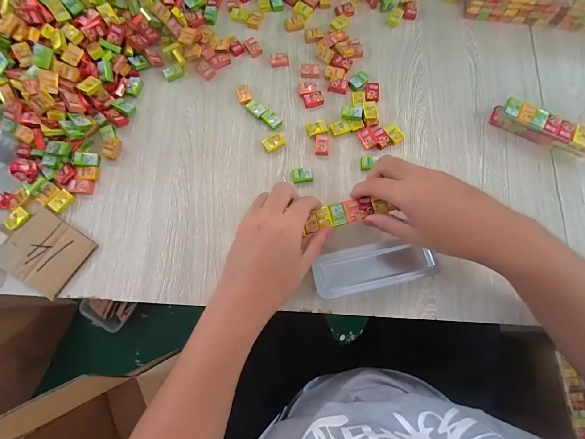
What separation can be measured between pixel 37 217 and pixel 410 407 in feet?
1.603

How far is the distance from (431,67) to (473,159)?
0.150 metres

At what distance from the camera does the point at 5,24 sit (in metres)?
0.342

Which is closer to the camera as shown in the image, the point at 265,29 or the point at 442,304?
the point at 442,304

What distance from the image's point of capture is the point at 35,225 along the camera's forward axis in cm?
35.5

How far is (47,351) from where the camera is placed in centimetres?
89.1

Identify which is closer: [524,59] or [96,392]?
[524,59]

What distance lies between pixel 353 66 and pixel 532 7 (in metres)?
0.274

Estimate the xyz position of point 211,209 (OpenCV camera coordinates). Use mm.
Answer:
(-103, -13, 364)

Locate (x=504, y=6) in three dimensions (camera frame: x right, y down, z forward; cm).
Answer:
(30.9, -31.0, 41.9)

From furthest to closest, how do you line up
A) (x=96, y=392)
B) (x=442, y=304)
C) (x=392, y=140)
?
(x=96, y=392)
(x=392, y=140)
(x=442, y=304)

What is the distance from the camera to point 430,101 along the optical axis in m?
0.402

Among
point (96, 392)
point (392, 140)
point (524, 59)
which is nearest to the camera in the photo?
point (392, 140)

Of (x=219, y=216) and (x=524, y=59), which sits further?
(x=524, y=59)

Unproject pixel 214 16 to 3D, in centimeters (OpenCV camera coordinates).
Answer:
(-11.6, -30.0, 42.6)

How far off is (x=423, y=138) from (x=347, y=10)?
0.228 meters

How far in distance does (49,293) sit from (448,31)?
2.121 ft

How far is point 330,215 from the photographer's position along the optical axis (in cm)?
33.0

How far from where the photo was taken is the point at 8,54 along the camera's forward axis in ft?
1.149

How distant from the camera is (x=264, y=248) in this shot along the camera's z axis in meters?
0.269

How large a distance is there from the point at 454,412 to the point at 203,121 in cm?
44.1

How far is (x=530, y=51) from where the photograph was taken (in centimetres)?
42.6

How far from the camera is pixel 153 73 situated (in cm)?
40.7
